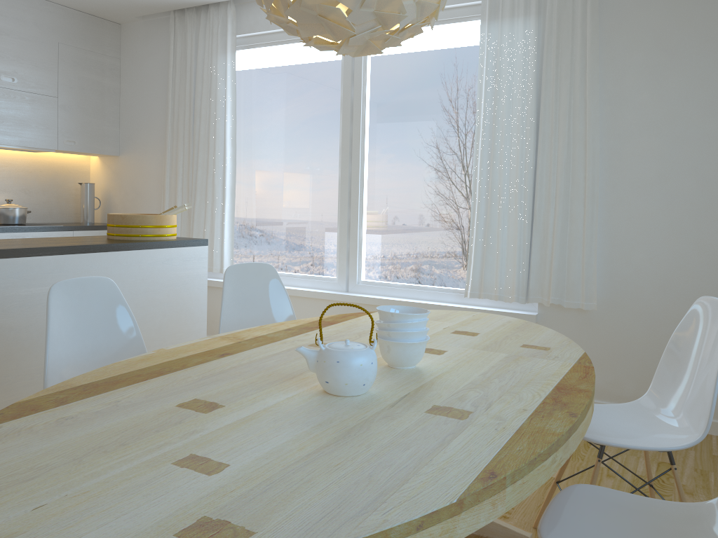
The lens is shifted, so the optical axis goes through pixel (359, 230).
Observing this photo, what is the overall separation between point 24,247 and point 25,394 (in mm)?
638

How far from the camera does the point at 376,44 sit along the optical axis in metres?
1.70

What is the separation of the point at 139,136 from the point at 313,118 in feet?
5.71

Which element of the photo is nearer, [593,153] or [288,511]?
[288,511]

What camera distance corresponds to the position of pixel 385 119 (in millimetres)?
4307

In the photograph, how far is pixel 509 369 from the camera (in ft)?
5.64

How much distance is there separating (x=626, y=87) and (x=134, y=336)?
113 inches

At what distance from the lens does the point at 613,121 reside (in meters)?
3.51

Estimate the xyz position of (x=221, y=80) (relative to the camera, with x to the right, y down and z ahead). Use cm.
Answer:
(-107, -116, 483)

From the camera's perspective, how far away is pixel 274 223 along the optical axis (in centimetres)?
479

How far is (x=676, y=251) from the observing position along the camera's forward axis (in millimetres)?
3368

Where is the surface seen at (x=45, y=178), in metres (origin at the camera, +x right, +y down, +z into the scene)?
(-2.68, -0.44, 5.29)

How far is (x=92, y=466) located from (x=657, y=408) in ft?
6.15

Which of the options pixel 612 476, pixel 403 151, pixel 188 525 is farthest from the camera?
pixel 403 151

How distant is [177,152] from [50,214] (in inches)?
51.6

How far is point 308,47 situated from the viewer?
4607 millimetres

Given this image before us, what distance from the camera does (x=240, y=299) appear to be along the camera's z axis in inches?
107

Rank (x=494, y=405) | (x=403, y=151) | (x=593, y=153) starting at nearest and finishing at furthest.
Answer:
(x=494, y=405) → (x=593, y=153) → (x=403, y=151)

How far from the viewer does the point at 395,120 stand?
427 centimetres

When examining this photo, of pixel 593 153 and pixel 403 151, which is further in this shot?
pixel 403 151

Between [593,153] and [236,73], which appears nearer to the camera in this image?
[593,153]

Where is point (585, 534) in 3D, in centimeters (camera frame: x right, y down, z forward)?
(50, 67, 137)

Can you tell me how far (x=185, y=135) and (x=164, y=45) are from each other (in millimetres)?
842
